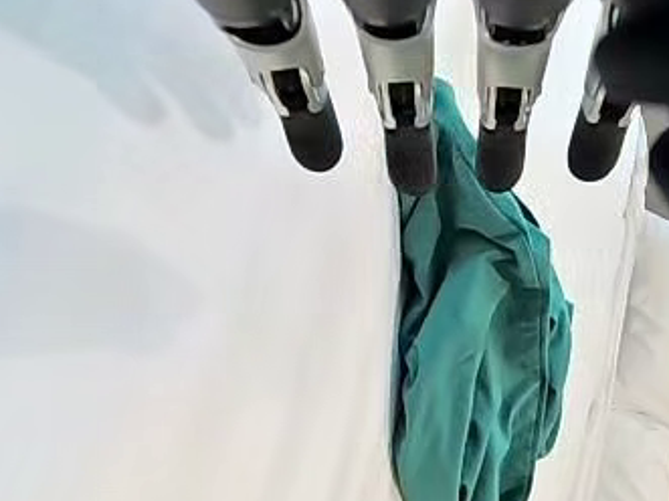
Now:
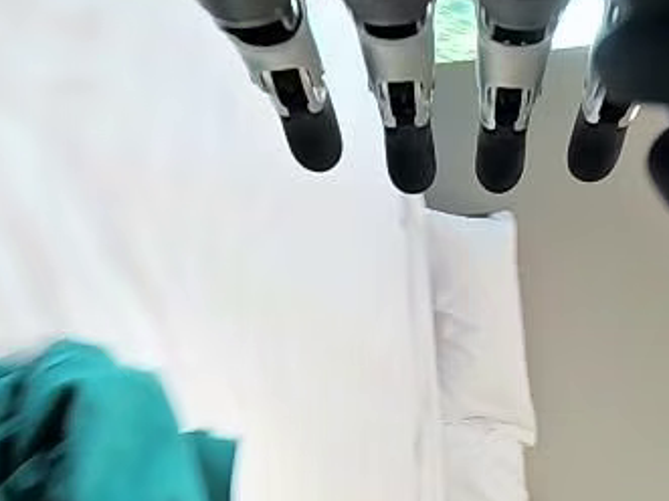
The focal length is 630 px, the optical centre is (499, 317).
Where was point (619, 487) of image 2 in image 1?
out of view
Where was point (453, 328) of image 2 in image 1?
[641, 325]
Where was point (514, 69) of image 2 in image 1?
on the gripper
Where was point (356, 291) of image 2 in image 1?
[584, 265]
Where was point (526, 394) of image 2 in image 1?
out of view
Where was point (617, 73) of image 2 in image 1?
on the gripper
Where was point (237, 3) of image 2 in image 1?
on the gripper
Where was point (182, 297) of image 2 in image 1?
hidden
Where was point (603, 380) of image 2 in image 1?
out of view
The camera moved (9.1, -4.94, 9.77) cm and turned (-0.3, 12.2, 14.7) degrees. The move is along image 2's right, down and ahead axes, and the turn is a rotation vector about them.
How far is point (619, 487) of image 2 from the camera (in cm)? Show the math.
In image 1: out of view, so can't triangulate
Depth: about 118.4 cm
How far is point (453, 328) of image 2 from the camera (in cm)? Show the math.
In image 1: (641, 325)
Lens distortion: small
Corrected for the turn = (641, 325) rotated by (0.3, -12.2, -14.7) degrees = (503, 303)
Parallax in x = 503 - 453 = 50 px
Pixels from centre = 503 - 499 = 4 px
Depth = (focal length * move right - pixels from centre * move ahead) / parallax = (630 * 9.1 - 4 * 9.77) / 50 = (5733 - 39.08) / 50 = 5693.92 / 50 = 113.9 cm
